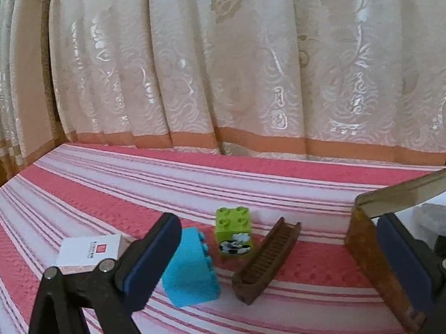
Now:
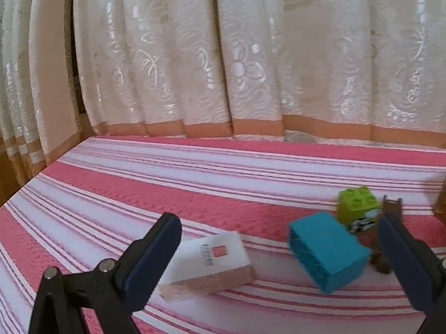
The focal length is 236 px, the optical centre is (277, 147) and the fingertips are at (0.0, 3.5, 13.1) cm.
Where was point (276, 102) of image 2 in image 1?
[205, 115]
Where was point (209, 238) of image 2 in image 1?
[101, 237]
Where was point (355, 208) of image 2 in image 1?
[220, 229]
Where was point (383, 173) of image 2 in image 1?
[303, 191]
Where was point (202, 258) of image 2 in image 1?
[88, 251]
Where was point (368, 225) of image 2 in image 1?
[242, 248]
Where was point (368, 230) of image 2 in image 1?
[245, 253]
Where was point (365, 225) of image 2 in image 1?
[239, 248]
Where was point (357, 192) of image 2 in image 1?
[232, 212]
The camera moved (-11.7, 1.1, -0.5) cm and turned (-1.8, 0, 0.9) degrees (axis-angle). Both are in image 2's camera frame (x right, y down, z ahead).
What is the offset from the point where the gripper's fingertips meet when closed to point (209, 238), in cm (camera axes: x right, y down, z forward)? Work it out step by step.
Same point in image 1: (101, 237)
Lens distortion: too large to triangulate
Estimated depth: about 18.0 cm
Right of the camera: about -5.7 cm
Down from the camera: about 7.5 cm
From the fingertips = (right, down, depth) - fingertips = (-5.7, 7.5, 18.0) - (0.0, 3.5, 13.1) = (-5.7, 4.0, 4.9) cm
Between the fingers? no
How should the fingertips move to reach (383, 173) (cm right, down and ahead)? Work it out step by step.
Same point in image 1: (303, 191)
Lens distortion: too large to triangulate
Estimated depth: about 31.4 cm
Right of the camera: about 15.2 cm
Down from the camera: about 3.7 cm
From the fingertips = (right, down, depth) - fingertips = (15.2, 3.7, 31.4) - (0.0, 3.5, 13.1) = (15.2, 0.2, 18.3) cm
Between the fingers? no
